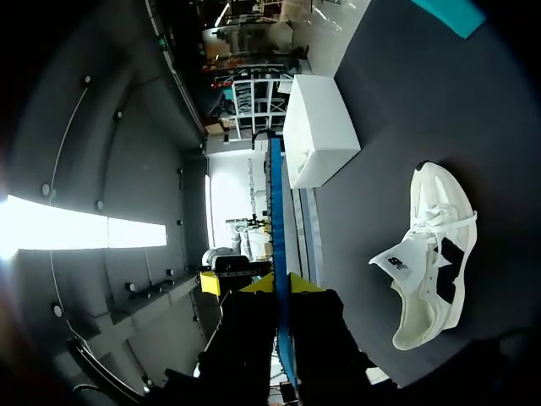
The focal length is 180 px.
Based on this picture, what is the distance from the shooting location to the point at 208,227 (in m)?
4.701

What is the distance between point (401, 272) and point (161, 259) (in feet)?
14.171

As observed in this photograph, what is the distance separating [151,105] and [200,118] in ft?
5.923

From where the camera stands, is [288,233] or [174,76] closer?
[288,233]

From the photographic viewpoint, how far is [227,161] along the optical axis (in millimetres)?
4970

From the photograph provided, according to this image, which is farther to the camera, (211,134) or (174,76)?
(211,134)

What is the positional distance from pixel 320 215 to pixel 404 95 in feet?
2.180

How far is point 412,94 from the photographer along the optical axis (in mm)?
213

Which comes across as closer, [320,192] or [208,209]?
[320,192]

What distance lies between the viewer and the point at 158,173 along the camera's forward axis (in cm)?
333.0

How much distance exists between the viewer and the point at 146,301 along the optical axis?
1937 mm

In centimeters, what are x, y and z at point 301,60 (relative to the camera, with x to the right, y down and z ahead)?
(34.2, -278.4, 248.3)

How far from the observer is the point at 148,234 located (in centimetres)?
172.1

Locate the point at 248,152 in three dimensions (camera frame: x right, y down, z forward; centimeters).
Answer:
(-100.4, -162.4, 497.0)

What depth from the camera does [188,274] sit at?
4177 millimetres

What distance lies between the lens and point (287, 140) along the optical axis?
0.787 m

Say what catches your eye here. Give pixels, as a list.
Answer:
- insole (278, 212)

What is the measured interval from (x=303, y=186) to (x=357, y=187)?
29.0 cm
